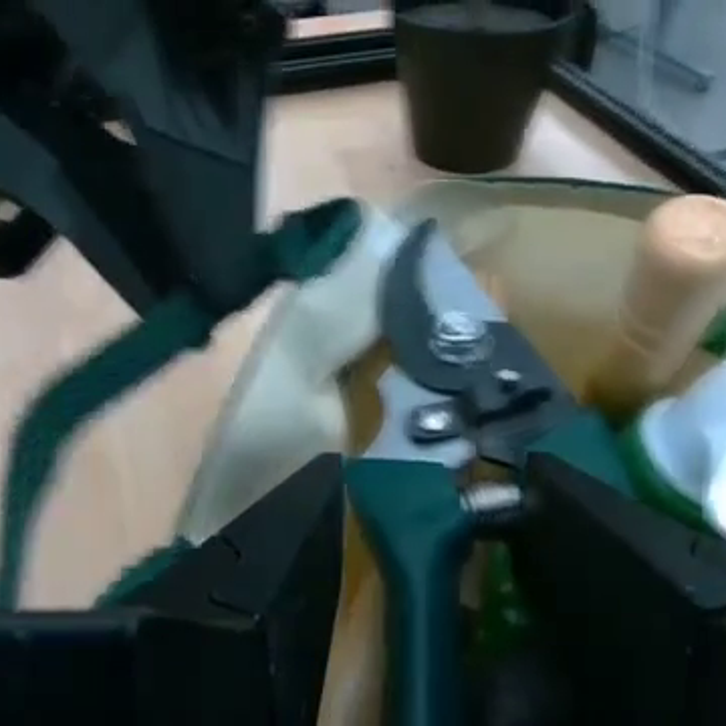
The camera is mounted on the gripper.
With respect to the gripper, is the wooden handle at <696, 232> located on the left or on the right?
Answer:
right
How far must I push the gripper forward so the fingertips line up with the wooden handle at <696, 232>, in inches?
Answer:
~0.4 inches
